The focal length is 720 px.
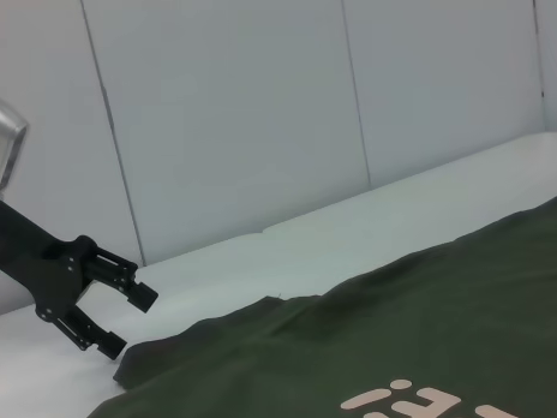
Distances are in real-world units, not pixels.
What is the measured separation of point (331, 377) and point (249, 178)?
1.893 ft

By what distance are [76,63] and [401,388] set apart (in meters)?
0.618

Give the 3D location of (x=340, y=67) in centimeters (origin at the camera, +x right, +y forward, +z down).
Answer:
(9.3, 111.3, -21.4)

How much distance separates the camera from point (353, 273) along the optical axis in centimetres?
74.5

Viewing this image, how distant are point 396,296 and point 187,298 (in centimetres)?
24.0

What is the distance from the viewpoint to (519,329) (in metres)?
0.524

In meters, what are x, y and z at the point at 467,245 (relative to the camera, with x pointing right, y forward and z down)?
(0.189, 0.743, 0.037)

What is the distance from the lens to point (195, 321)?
69.0 centimetres

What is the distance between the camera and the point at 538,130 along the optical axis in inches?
53.41

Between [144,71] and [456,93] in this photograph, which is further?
[456,93]

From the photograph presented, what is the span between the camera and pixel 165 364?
56.7 centimetres

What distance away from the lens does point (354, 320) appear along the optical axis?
58.7 cm

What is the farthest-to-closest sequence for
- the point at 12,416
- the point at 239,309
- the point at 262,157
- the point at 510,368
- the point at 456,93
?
the point at 456,93, the point at 262,157, the point at 239,309, the point at 12,416, the point at 510,368

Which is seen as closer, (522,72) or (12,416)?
(12,416)

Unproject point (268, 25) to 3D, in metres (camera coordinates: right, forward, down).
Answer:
(-0.015, 1.037, -0.259)

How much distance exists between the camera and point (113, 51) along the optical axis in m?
0.921

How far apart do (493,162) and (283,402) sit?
2.621 feet

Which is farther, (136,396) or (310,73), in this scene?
(310,73)

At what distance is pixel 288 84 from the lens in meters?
1.066

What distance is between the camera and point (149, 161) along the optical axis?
0.958 m

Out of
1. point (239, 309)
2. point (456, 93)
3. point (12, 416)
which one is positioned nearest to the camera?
point (12, 416)

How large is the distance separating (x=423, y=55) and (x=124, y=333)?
2.393 feet

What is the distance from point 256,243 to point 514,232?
332 mm
